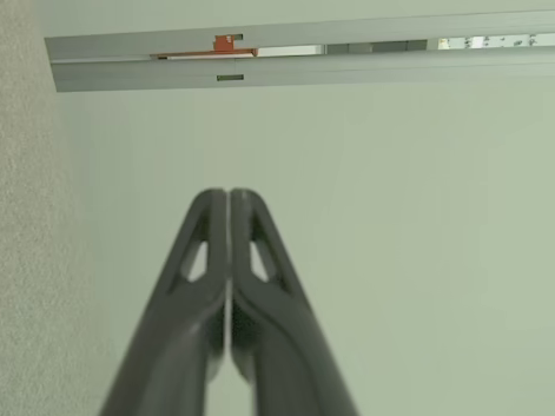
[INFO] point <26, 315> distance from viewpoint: 0.333 metres
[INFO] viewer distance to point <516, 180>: 0.857 metres
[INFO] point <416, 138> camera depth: 0.811 metres
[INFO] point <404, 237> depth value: 0.908 metres
